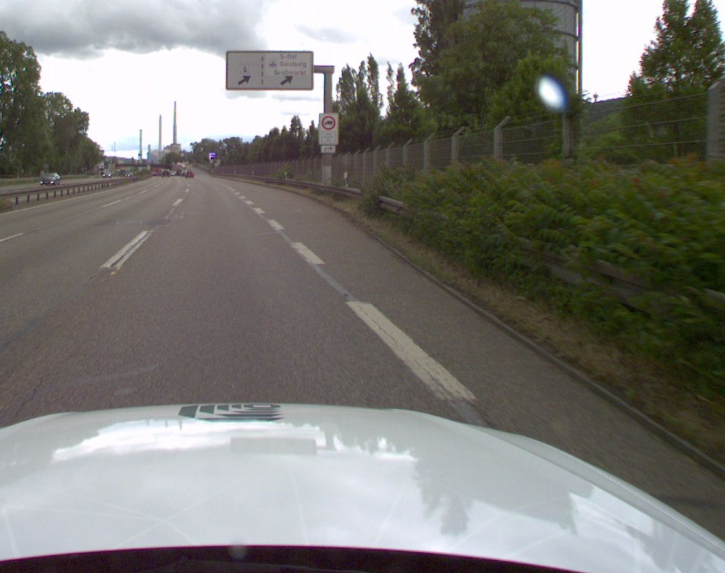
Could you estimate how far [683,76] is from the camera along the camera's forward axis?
17917 mm

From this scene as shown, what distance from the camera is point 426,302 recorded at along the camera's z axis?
7.38m

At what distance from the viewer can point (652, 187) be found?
17.3 feet

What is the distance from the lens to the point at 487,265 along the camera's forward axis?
8083 millimetres

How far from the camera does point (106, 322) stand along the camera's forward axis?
6107 mm

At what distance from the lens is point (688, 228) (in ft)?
15.0

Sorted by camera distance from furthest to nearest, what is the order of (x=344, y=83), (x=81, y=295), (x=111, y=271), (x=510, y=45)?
(x=344, y=83)
(x=510, y=45)
(x=111, y=271)
(x=81, y=295)

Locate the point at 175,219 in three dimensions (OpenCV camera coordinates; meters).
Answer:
(-5.84, -1.94, 18.62)

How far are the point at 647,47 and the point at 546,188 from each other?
13.3 meters

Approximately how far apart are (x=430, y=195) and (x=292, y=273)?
143 inches

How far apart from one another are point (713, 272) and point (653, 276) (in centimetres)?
47

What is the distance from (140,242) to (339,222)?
626 centimetres

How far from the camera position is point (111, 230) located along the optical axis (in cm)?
1534

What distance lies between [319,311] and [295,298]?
0.76 metres

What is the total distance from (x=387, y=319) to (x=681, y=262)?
108 inches

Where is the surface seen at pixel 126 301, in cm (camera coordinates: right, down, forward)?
(-276, 21, 702)

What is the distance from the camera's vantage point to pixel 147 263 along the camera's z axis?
992 centimetres

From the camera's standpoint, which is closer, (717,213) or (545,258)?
(717,213)

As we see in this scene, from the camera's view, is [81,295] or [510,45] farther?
[510,45]

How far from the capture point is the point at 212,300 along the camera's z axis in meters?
7.21

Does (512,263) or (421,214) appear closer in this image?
(512,263)

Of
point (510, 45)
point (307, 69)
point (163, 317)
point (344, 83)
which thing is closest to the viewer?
point (163, 317)

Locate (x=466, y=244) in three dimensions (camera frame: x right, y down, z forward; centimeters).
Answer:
(124, -57, 855)
